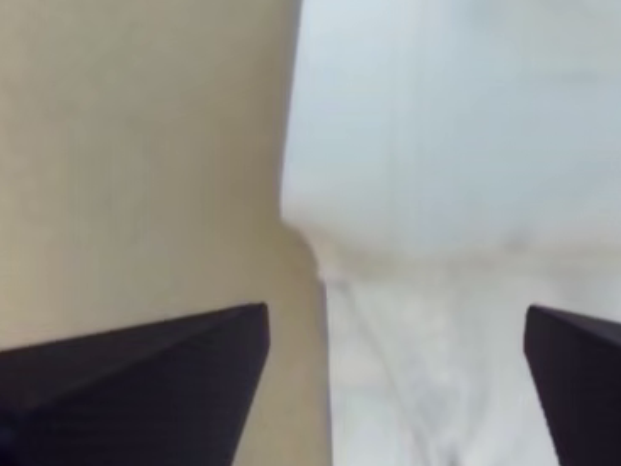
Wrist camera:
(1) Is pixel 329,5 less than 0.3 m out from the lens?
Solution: yes
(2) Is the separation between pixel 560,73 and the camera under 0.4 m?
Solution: yes
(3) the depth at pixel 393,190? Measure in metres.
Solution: about 0.163 m
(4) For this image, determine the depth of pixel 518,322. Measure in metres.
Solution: about 0.173 m
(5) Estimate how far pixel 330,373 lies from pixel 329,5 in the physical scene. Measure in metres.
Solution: about 0.110 m
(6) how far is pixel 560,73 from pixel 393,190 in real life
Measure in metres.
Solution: about 0.062 m
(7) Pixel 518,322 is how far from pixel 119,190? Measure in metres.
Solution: about 0.130 m
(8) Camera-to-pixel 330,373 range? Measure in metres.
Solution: about 0.180 m
